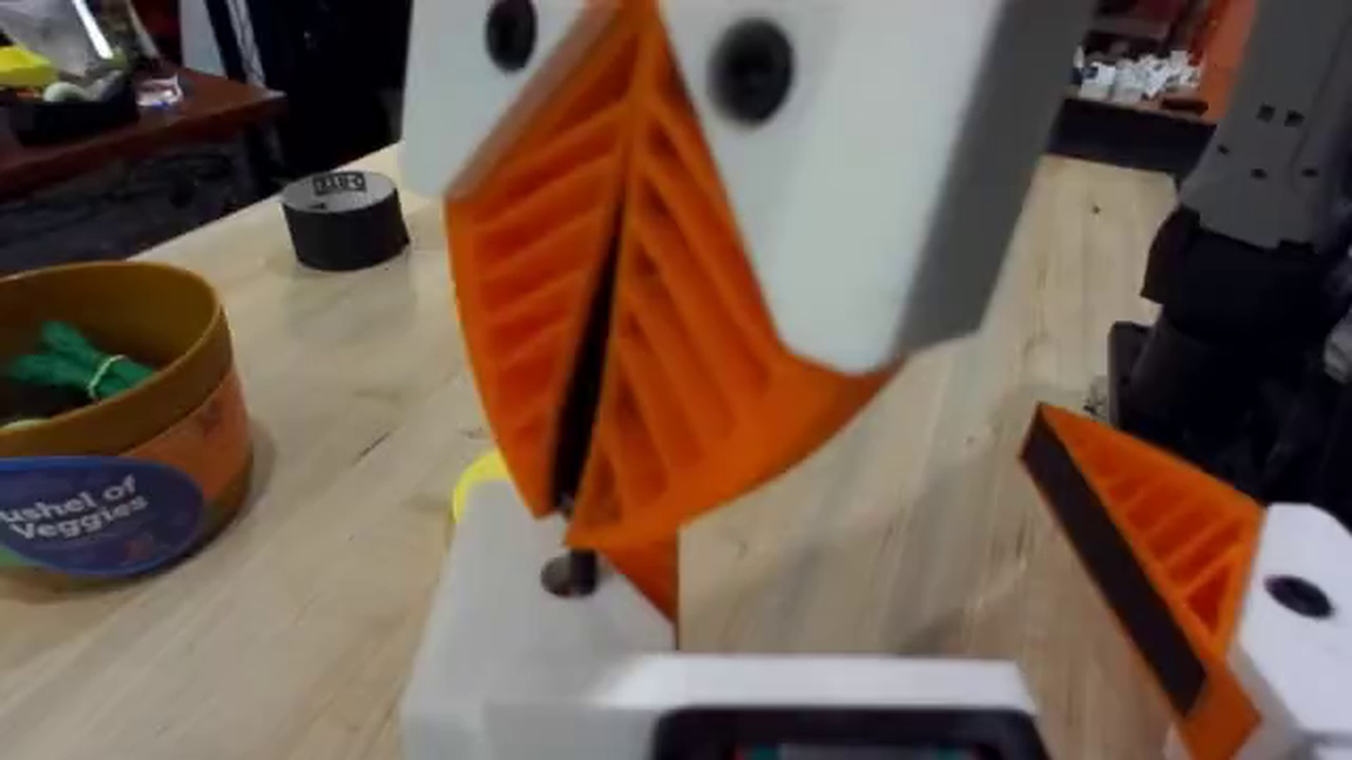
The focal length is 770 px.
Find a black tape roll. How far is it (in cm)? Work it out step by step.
Position in the image: (345, 218)
Edges: (290, 233), (400, 206)
Size in the image = √((400 − 290)² + (233 − 206)²) = 113 px
Physical size ≈ 8.3 cm
Distance from the camera = focal length × physical size / size in the image = 770 × 8.3 / 113 = 56.6 cm
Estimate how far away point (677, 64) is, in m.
0.109
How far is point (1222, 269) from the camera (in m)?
0.368
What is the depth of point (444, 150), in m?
0.135
